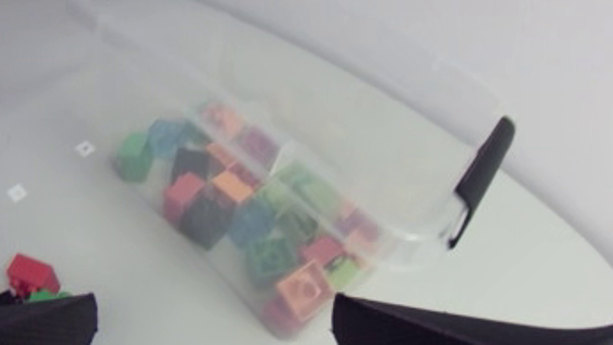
What's the distance to the spot at pixel x=385, y=158 from the camera position (cm)? No need to be exact.
about 34 centimetres
How far is the container @ x=254, y=213 from me, looking through this camera (cm)? No need to be exact.
about 22 centimetres
What's the depth to the spot at pixel x=505, y=165 (cm)? No need to be exact.
about 55 centimetres
the spot at pixel x=158, y=161 further from lens than the spot at pixel x=114, y=43
yes
